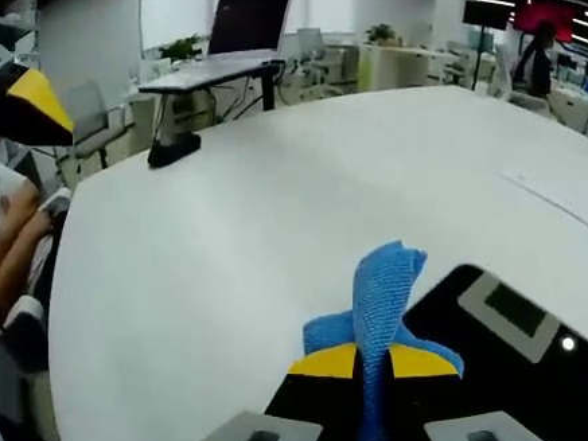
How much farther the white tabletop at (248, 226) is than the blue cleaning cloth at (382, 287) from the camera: 6.5 inches.
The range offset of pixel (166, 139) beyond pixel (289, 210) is 6.2 inches.
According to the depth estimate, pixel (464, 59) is 118.9 inches from the camera.
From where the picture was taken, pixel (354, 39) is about 170.4 inches away.
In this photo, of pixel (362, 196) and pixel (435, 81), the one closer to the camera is pixel (362, 196).
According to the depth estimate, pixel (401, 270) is 4.7 inches from the camera.
